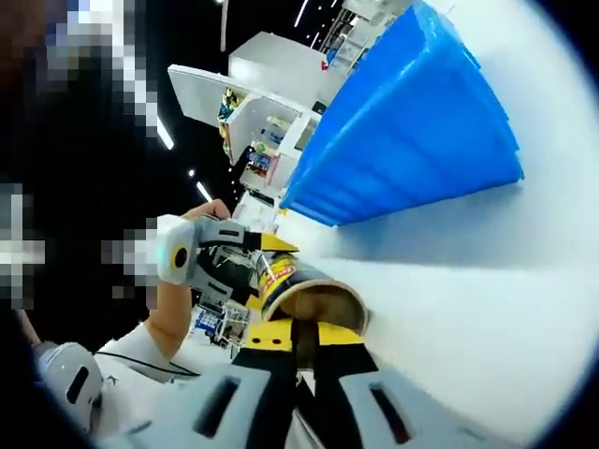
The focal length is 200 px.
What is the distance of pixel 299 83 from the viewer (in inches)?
91.61

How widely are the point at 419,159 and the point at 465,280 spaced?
6.0 cm

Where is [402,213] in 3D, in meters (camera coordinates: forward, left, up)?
(0.134, -0.068, 0.008)

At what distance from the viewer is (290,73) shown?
2245 millimetres

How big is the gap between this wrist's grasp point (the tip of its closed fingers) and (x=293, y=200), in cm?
10.0

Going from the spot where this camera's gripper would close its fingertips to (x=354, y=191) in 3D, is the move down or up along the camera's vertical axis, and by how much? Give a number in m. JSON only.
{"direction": "up", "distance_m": 0.078}

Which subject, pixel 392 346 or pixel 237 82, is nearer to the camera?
pixel 392 346

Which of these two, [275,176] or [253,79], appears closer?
[275,176]

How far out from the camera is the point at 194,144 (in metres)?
3.208

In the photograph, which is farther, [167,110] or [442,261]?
[167,110]

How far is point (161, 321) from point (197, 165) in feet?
14.497

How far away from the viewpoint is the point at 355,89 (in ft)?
0.639

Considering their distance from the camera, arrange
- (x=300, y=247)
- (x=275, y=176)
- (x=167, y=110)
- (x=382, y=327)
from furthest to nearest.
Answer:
(x=167, y=110) > (x=275, y=176) > (x=300, y=247) > (x=382, y=327)

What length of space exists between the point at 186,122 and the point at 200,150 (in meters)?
1.005

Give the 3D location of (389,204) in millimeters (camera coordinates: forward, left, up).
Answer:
(131, -56, 15)

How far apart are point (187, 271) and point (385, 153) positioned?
0.765 ft

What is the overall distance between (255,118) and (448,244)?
1.479 meters

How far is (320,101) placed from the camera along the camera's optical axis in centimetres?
250.7

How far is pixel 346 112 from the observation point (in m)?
0.236

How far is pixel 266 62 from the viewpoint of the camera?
2148 millimetres

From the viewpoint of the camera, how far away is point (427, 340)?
0.233ft

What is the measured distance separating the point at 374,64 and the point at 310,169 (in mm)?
156

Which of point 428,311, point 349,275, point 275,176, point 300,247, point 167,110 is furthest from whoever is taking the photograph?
point 167,110

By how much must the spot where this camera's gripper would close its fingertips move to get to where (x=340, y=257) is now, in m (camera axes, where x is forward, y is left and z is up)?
(0.072, -0.020, 0.022)

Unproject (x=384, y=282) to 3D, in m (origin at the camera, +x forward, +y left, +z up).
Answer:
(0.123, -0.050, -0.039)

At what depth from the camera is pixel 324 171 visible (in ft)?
0.378

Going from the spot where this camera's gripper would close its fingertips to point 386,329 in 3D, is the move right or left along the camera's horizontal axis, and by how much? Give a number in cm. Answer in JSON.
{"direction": "right", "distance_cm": 3.4}
